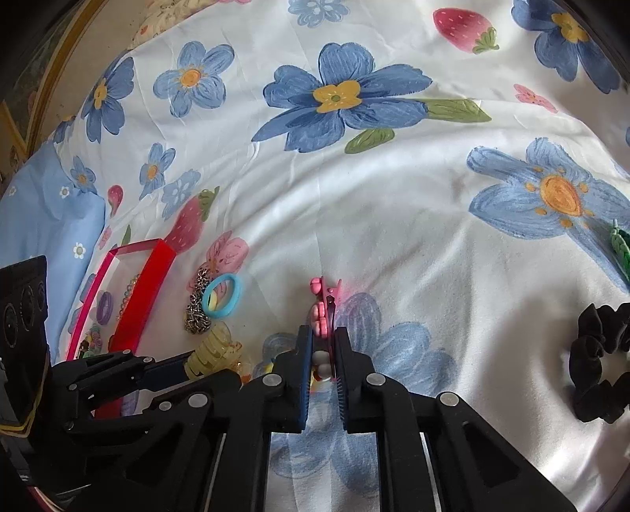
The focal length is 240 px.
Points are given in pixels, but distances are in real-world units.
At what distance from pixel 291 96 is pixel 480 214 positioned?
36.2 cm

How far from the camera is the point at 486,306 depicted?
0.098 meters

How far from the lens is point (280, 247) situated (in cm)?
18.0

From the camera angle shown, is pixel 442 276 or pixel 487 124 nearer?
pixel 442 276

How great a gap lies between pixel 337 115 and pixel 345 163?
136 millimetres

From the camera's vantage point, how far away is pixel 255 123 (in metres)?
0.354

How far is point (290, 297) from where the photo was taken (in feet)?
0.504

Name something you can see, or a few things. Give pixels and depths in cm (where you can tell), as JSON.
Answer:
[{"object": "black scrunchie", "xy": [596, 365]}, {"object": "light blue pillow", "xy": [43, 221]}, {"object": "pink hair clip", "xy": [324, 315], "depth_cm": 12.6}]

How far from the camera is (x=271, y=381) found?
0.252ft

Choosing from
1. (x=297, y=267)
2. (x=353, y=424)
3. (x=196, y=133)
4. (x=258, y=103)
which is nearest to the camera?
(x=353, y=424)

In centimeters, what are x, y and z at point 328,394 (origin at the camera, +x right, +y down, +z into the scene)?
(0.5, 6.3, 11.1)

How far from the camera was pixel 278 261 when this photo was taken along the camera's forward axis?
174mm

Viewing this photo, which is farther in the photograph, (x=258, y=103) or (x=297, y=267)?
(x=258, y=103)

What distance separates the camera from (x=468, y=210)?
13.0 centimetres

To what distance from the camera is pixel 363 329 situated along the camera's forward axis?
12.3 centimetres

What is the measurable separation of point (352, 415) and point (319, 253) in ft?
0.362

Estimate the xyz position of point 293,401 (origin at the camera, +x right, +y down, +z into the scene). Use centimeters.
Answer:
(-0.9, 4.4, 7.2)

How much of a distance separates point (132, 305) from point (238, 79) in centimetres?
40.1
